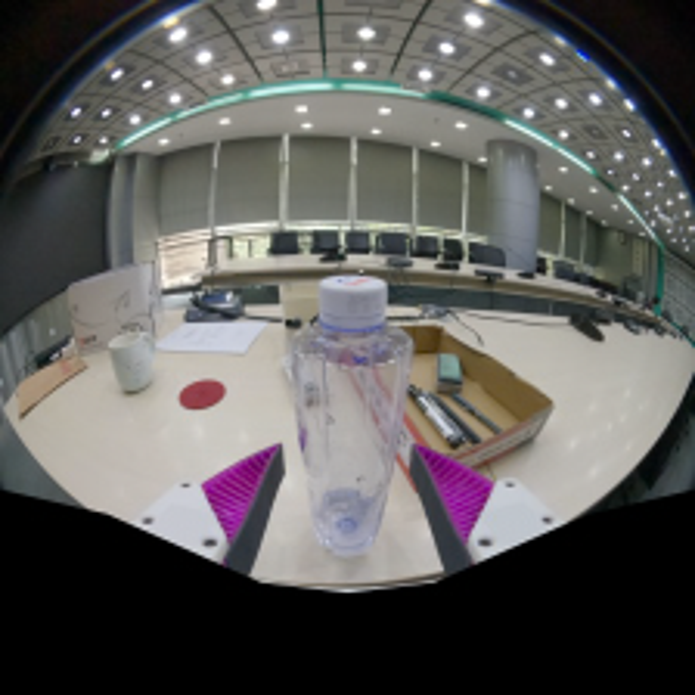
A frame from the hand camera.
How long would a straight line from the worktop at pixel (218, 435) to the spot at pixel (224, 156) be? Give it in feet. Format: JSON
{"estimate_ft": 18.6}
Does the worktop at pixel (218, 435) appear closer to the camera than the spot at pixel (224, 156) in this picture? Format: JSON
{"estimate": true}
Is the distance from the camera to the spot at pixel (386, 200) smaller than the distance from the camera to the spot at pixel (504, 175)? Format: JSON
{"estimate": false}
Checking: how far is the spot at pixel (460, 324) from my camera right now? Give it in feet. Format: JSON
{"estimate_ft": 2.7}
how far apart the spot at pixel (280, 435) and the spot at pixel (386, 200)
Give it in feet. Format: JSON
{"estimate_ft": 18.7}
How much further away from here is the spot at pixel (274, 234) than the spot at pixel (280, 435)? Give it in feet. Format: JSON
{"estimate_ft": 13.5}
1.1 feet: is the spot at pixel (349, 532) farther than that from the camera? Format: JSON
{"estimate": false}
